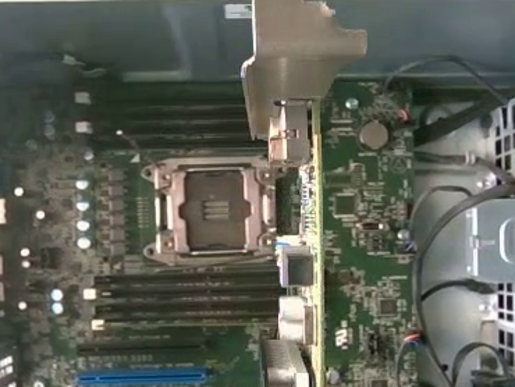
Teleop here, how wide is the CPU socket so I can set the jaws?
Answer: Approximately 8.3 centimetres.
